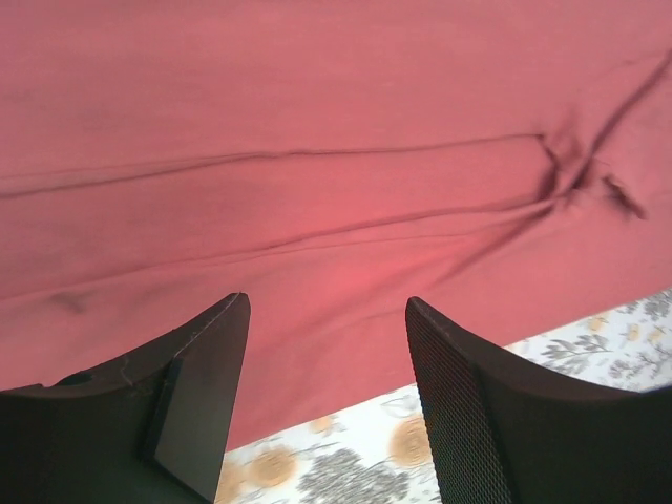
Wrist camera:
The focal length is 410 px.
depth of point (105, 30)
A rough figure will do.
approx. 8 inches
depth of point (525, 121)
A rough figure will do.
approx. 11 inches
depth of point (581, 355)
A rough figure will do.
approx. 13 inches
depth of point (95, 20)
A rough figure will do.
approx. 8 inches
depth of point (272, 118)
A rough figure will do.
approx. 9 inches
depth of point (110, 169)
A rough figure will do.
approx. 8 inches
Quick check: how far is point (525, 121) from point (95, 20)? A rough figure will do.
approx. 10 inches
